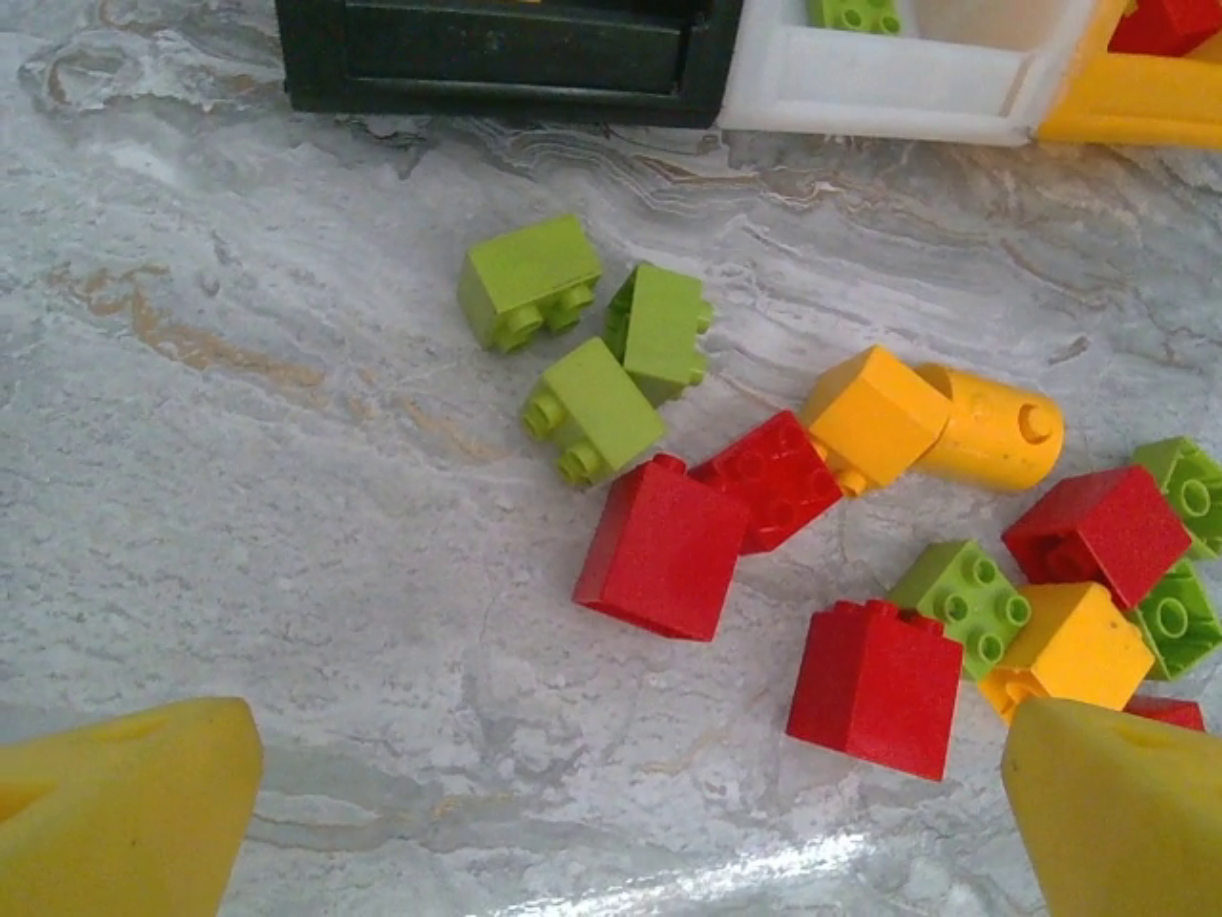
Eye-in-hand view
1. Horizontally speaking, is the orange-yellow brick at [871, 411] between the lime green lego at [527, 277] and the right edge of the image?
yes
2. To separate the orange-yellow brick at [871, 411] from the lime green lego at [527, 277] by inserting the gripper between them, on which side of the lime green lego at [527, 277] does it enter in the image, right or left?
right
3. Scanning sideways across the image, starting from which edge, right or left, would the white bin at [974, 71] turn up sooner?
right
